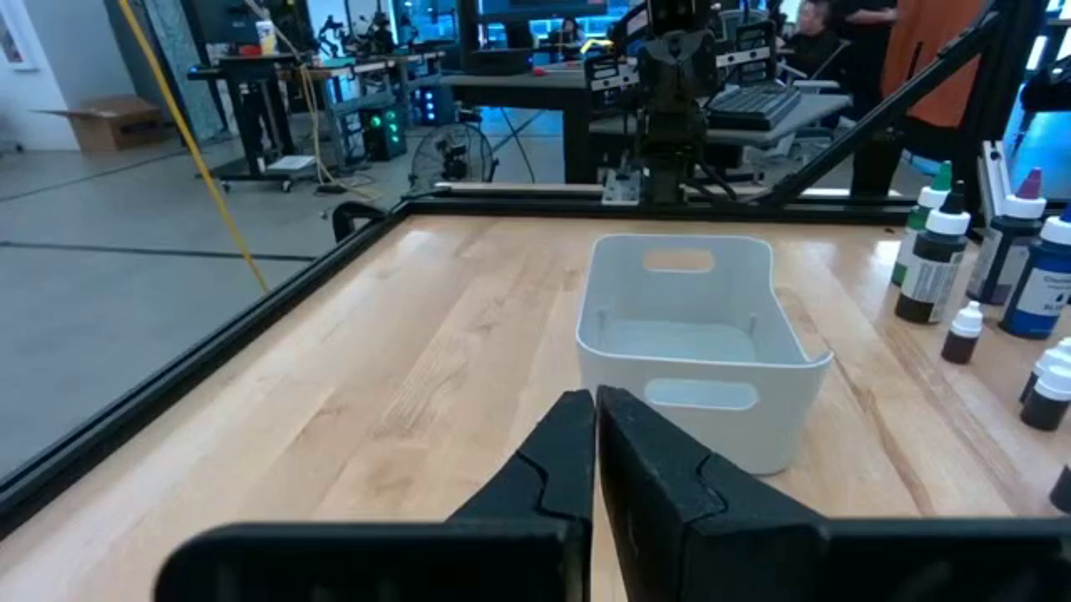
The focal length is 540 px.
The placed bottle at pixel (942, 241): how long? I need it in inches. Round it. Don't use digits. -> five inches
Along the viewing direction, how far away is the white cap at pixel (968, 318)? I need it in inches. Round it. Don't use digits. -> sixteen inches
